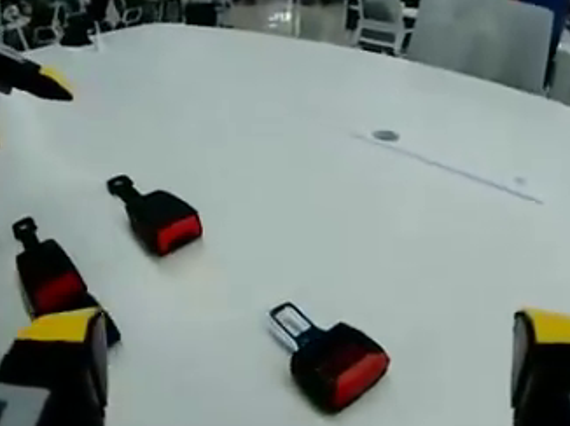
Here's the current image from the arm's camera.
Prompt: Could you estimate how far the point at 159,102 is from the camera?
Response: That's 25.5 in.

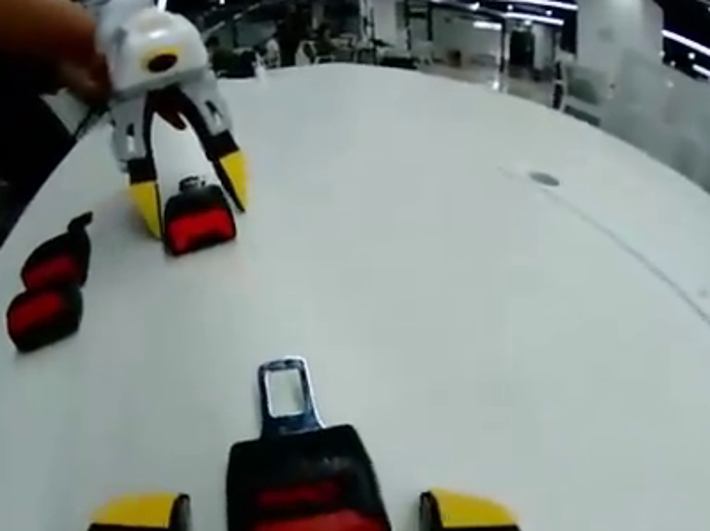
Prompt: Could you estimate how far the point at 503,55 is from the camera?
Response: That's 189.2 in.

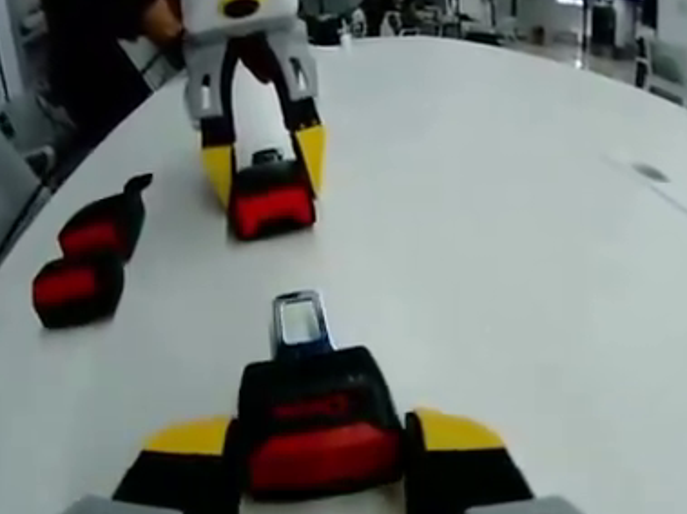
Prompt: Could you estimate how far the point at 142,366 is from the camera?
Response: That's 6.0 in.

